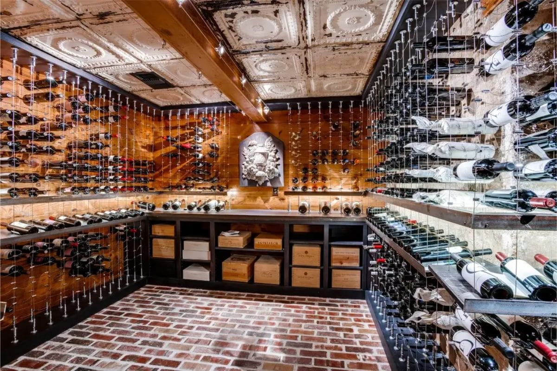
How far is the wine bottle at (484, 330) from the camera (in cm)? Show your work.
Endpoints: (457, 307), (515, 354)
True span ≈ 37.0 cm
Span in pixels = √((515 - 457)² + (354 - 307)²) = 75 px
Focal length ≈ 260 px
Distance from the camera = focal length × true span / span in pixels = 260 × 37.0 / 75 = 128.3 cm
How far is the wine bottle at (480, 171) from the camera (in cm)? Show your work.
Endpoints: (452, 171), (516, 167)
True span ≈ 28.5 cm
Span in pixels = √((516 - 452)² + (171 - 167)²) = 64 px
Distance from the camera = focal length × true span / span in pixels = 260 × 28.5 / 64 = 115.8 cm
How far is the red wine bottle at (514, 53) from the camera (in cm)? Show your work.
Endpoints: (481, 74), (550, 24)
True span ≈ 36.9 cm
Span in pixels = √((550 - 481)² + (74 - 24)²) = 85 px
Distance from the camera = focal length × true span / span in pixels = 260 × 36.9 / 85 = 112.9 cm
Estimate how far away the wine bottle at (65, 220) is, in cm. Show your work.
Endpoints: (49, 216), (79, 225)
True span ≈ 37.4 cm
Span in pixels = √((79 - 49)² + (225 - 216)²) = 31 px
Distance from the camera = focal length × true span / span in pixels = 260 × 37.4 / 31 = 313.7 cm
